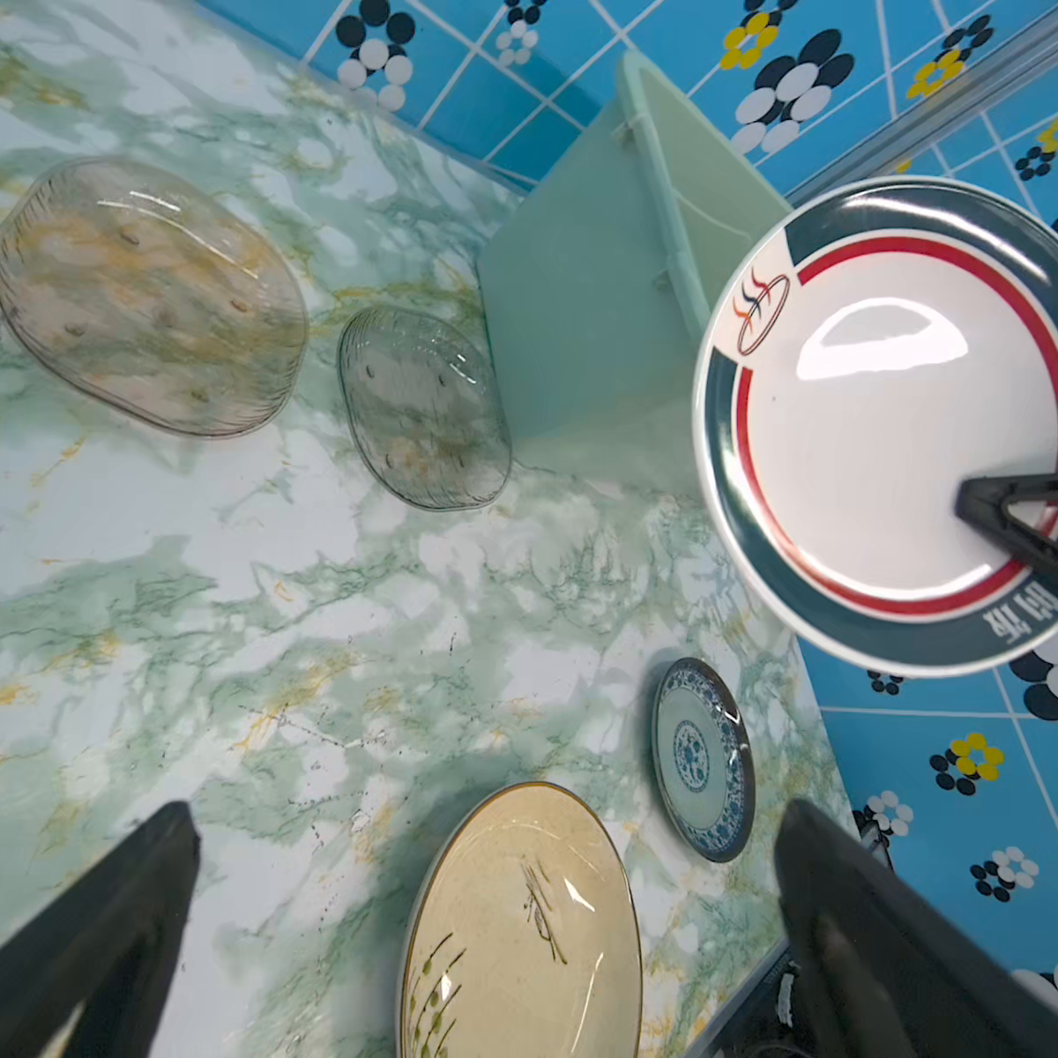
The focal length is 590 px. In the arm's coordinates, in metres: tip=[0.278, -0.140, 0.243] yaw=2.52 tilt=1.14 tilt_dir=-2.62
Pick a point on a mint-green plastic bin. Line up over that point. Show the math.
Mint-green plastic bin: pixel (608, 266)
Where the gripper would land: (110, 842)
Gap right in the image ≈ 0.189 m
Gap up in the image ≈ 0.327 m
Image right, in the arm's axes = (cos(yaw), sin(yaw)) = (cos(2.52), sin(2.52)) = (-0.813, 0.582)
Image up, in the arm's axes = (-sin(yaw), cos(yaw)) = (-0.582, -0.813)
Move = gap right · image right + gap up · image up = 0.189 · (-0.813, 0.582) + 0.327 · (-0.582, -0.813) = (-0.344, -0.156) m
Target = tip + move = (0.278, -0.140) + (-0.344, -0.156) = (-0.066, -0.296) m
Length of the move = √((-0.344)² + (-0.156)²) = 0.378 m
Lined up to begin with (within 0.02 m)? 0.378 ≥ 0.02, so no
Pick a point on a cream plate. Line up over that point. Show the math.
Cream plate: pixel (520, 975)
Where the gripper would land: (110, 842)
Gap right in the image ≈ 0.232 m
Gap up in the image ≈ -0.064 m
Image right, in the arm's axes = (cos(yaw), sin(yaw)) = (cos(2.52), sin(2.52)) = (-0.813, 0.582)
Image up, in the arm's axes = (-sin(yaw), cos(yaw)) = (-0.582, -0.813)
Move = gap right · image right + gap up · image up = 0.232 · (-0.813, 0.582) + (-0.064) · (-0.582, -0.813) = (-0.151, 0.187) m
Target = tip + move = (0.278, -0.140) + (-0.151, 0.187) = (0.127, 0.047) m
Length of the move = √((-0.151)² + 0.187²) = 0.240 m
Lined up to begin with (within 0.02 m)? 0.240 ≥ 0.02, so no
